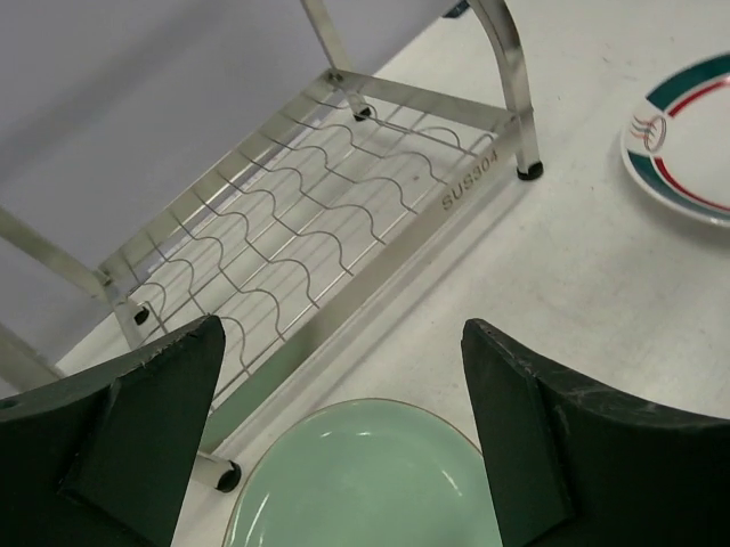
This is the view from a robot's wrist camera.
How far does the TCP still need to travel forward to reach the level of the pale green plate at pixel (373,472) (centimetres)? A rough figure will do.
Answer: 1 cm.
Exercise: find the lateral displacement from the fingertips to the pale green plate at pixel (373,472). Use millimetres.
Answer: Right: 17 mm.
